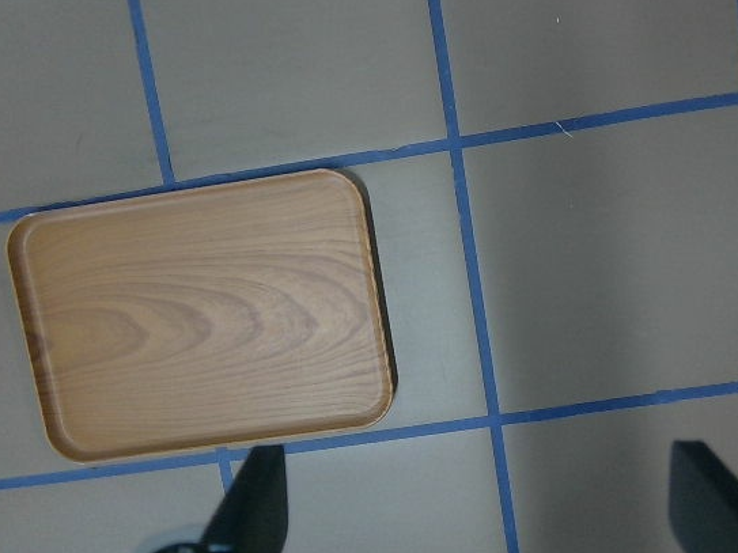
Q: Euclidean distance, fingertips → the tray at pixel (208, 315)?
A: Something like 0.431 m.
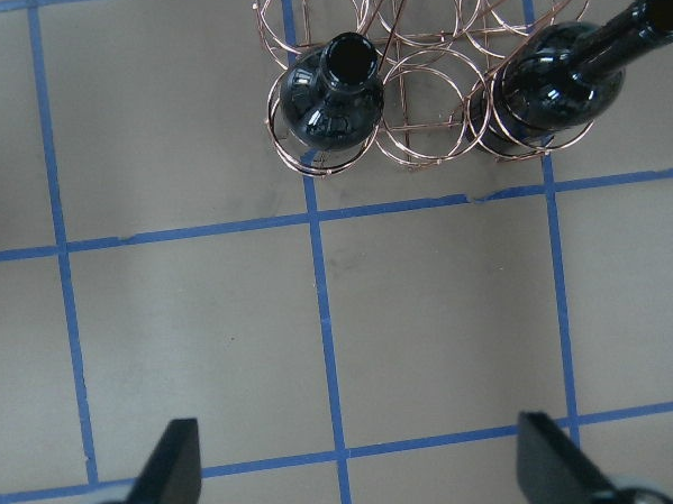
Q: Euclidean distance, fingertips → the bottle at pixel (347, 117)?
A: Something like 0.215 m.
